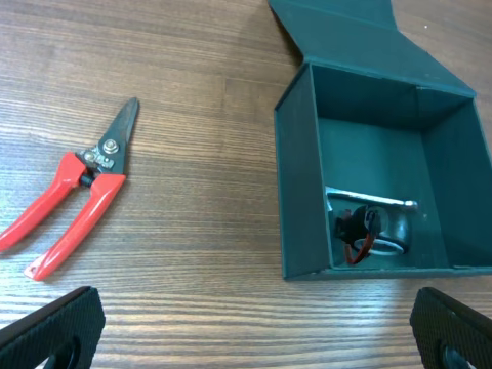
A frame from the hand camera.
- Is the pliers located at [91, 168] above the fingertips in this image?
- Yes.
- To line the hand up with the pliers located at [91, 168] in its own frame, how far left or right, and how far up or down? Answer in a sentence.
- In the end effector's frame, pointing the fingers straight at the pliers located at [91, 168] calls for a shift of 137 mm to the left and 35 mm down.
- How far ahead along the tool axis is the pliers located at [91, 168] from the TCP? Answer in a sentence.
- Measured along the approach axis, the fingertips are short of the pliers located at [91, 168] by 178 mm.
